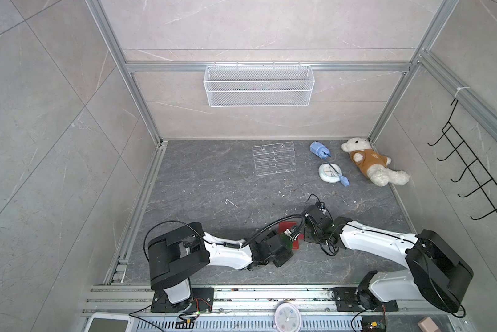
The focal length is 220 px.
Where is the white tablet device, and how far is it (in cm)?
(102, 322), 67.4 cm
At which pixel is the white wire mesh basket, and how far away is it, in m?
(224, 89), 0.956 m
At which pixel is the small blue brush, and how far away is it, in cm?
(344, 180), 101.1 cm
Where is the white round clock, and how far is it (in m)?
(288, 317), 0.702 m
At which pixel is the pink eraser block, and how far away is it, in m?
(426, 324), 0.688 m
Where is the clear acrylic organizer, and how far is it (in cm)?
(277, 158), 110.1 cm
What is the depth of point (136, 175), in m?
1.05
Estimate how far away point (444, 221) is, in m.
0.81
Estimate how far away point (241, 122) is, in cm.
118.2
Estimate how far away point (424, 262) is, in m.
0.43
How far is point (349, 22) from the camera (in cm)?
82.4
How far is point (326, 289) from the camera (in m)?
0.78
